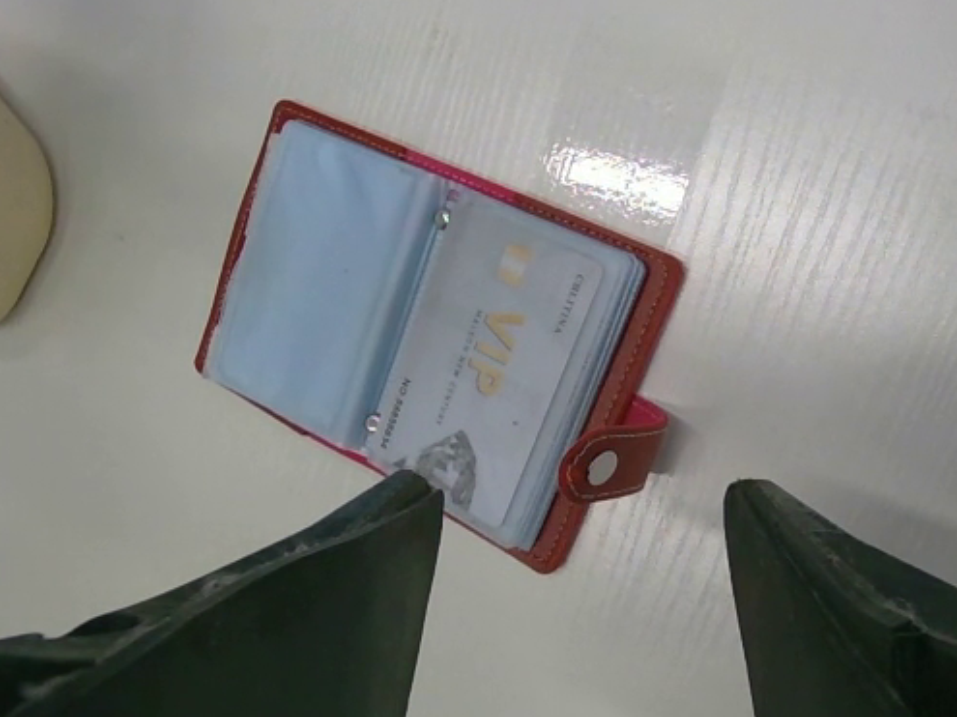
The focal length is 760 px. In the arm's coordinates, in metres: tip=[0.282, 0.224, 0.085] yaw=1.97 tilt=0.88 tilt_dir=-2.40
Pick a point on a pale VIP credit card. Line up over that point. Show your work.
Pale VIP credit card: at (505, 302)
Going straight down, the gripper lands at: (665, 451)
Error right in the picture ≈ -0.052 m
Error up in the picture ≈ 0.041 m
Picture right, in the arm's axes = (cos(yaw), sin(yaw)) = (cos(1.97), sin(1.97)) = (-0.389, 0.921)
Picture up, in the arm's axes = (-sin(yaw), cos(yaw)) = (-0.921, -0.389)
Move = error right × picture right + error up × picture up = -0.052 × (-0.389, 0.921) + 0.041 × (-0.921, -0.389) = (-0.018, -0.064) m
Goal = tip + move = (0.282, 0.224) + (-0.018, -0.064) = (0.264, 0.160) m
Distance to move = √((-0.018)² + (-0.064)²) = 0.066 m
Lined up already (within 0.02 m)? 0.066 ≥ 0.02, so no
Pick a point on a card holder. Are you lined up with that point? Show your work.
Card holder: at (358, 246)
Going straight down, the gripper lands at: (665, 451)
Error right in the picture ≈ -0.106 m
Error up in the picture ≈ 0.060 m
Picture right, in the arm's axes = (cos(yaw), sin(yaw)) = (cos(1.97), sin(1.97)) = (-0.389, 0.921)
Picture up, in the arm's axes = (-sin(yaw), cos(yaw)) = (-0.921, -0.389)
Move = error right × picture right + error up × picture up = -0.106 × (-0.389, 0.921) + 0.060 × (-0.921, -0.389) = (-0.014, -0.121) m
Goal = tip + move = (0.282, 0.224) + (-0.014, -0.121) = (0.268, 0.103) m
Distance to move = √((-0.014)² + (-0.121)²) = 0.122 m
Lined up (within 0.02 m)? 0.122 ≥ 0.02, so no
